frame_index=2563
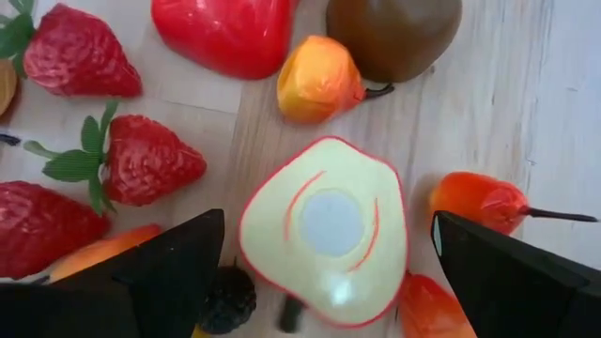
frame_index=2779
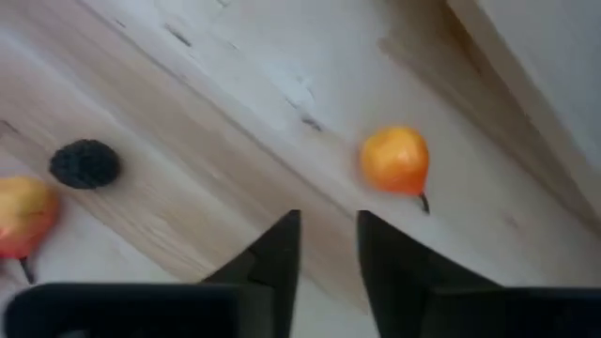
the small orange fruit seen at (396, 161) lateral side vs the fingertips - Right
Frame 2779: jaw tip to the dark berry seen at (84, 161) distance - 10.8 centimeters
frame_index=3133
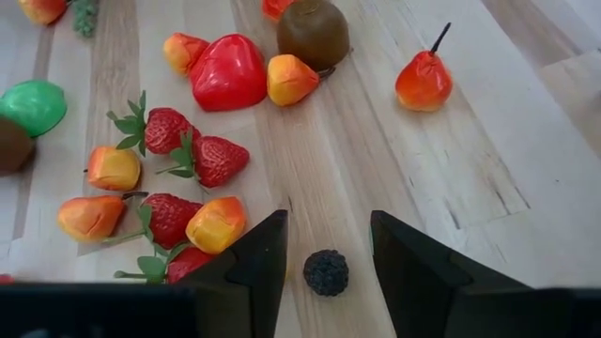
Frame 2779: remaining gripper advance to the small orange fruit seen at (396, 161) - 2.7 centimeters
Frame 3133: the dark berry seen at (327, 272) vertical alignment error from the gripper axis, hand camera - 4.2 centimeters down
